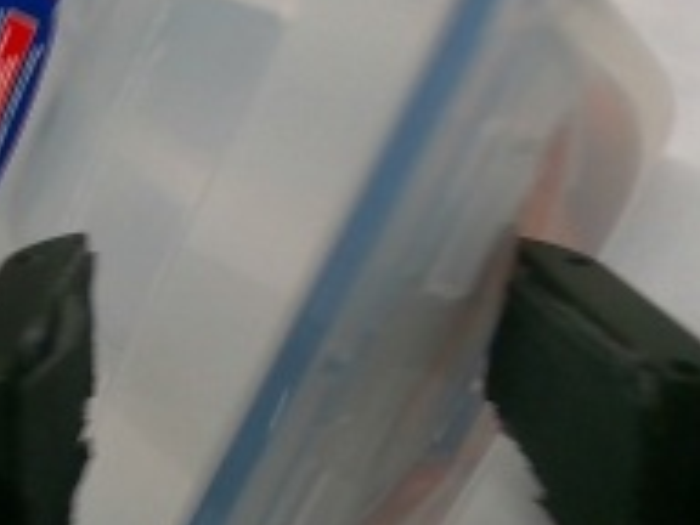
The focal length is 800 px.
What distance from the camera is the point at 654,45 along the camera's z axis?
6.56 inches

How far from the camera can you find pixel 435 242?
3.98 inches

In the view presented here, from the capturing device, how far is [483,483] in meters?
0.15

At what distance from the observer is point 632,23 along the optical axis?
17.1 cm

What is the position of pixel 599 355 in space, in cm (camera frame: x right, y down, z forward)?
(2.3, 0.9, 7.9)

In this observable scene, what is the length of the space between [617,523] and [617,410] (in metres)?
0.01

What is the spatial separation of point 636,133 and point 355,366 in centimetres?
8.4

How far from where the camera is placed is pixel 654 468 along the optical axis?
0.07 m

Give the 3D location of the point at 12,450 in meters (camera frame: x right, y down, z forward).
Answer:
(-0.030, 0.017, 0.066)

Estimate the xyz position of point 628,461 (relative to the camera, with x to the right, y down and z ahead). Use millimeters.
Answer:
(24, 17, 74)

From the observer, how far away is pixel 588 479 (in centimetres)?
8.0

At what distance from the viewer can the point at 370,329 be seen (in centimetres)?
10.2

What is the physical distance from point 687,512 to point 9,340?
6.4 centimetres

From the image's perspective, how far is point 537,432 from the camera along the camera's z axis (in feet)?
0.29

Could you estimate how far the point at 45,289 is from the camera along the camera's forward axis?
81 millimetres
